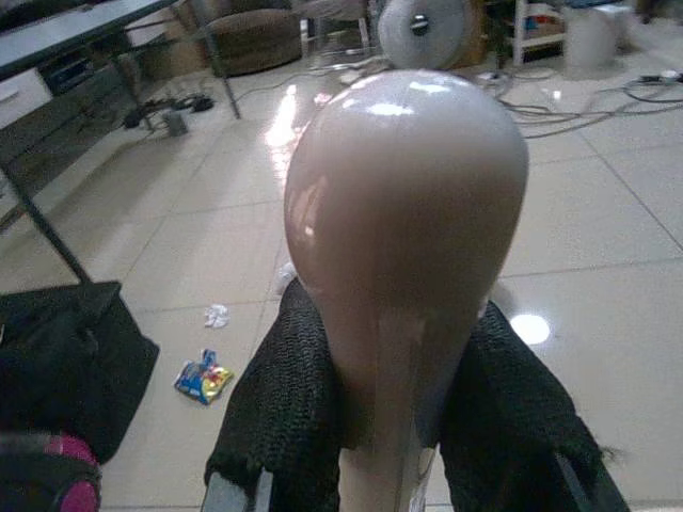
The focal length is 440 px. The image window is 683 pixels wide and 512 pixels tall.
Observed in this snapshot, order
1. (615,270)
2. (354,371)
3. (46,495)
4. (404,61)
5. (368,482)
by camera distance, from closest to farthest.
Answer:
(354,371) < (368,482) < (46,495) < (615,270) < (404,61)

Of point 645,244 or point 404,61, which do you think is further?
point 404,61

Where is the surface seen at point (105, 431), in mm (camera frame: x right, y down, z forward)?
(-480, 353, 868)

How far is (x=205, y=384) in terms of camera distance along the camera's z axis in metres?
0.942

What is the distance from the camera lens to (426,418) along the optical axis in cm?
6.8

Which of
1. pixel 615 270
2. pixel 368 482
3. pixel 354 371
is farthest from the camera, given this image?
pixel 615 270

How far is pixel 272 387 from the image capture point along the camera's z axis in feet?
0.203

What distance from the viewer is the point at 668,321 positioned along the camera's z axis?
83.5 cm

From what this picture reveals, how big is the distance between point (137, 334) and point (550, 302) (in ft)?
3.013

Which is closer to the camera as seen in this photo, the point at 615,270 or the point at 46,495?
the point at 46,495

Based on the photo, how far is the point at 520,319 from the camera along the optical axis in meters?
0.905

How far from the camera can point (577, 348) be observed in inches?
32.58

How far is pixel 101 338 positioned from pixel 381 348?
3.195 feet

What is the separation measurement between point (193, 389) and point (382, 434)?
0.969m

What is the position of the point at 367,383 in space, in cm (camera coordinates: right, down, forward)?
(0.3, 1.8, 6.2)

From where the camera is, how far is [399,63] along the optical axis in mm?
1886

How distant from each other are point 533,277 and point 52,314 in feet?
3.320

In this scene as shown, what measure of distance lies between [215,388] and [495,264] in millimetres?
968

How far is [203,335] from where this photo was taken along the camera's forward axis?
1.069 m

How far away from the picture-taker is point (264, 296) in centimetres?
113.2

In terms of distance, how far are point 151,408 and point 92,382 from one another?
0.479 ft

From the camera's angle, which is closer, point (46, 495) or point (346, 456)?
point (346, 456)

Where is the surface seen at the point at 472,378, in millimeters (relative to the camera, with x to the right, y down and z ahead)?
(20, 20, 69)
